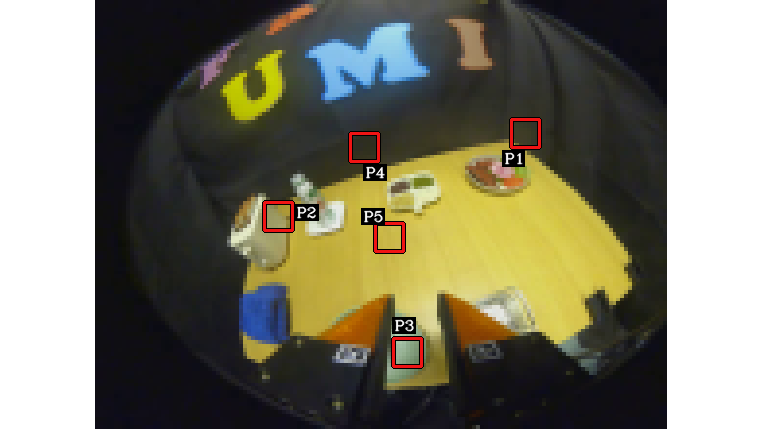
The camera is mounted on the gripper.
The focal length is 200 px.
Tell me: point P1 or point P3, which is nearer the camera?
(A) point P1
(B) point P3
(B) point P3

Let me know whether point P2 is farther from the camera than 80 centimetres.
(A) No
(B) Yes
(A) No

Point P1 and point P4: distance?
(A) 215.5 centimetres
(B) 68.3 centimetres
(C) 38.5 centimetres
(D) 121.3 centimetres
(B) 68.3 centimetres

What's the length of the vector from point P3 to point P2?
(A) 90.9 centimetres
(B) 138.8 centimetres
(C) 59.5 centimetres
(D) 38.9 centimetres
(C) 59.5 centimetres

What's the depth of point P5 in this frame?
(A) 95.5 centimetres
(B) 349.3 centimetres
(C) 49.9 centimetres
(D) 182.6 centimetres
(C) 49.9 centimetres

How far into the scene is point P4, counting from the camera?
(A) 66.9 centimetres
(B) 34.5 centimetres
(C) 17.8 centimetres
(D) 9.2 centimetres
(A) 66.9 centimetres

